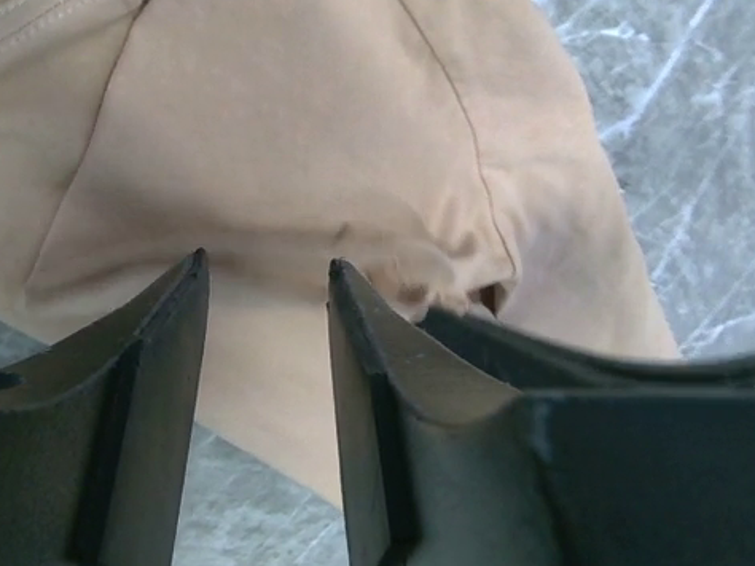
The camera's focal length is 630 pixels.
> Are the gripper and the tan cloth seen at (x=97, y=45) aligned to within 4 centimeters?
a: No
b: Yes
a
> How far does the arm still need to advance before the fingertips are even with the tan cloth seen at (x=97, y=45)?
a: 14 centimeters
b: 61 centimeters
c: 7 centimeters
d: 30 centimeters
c
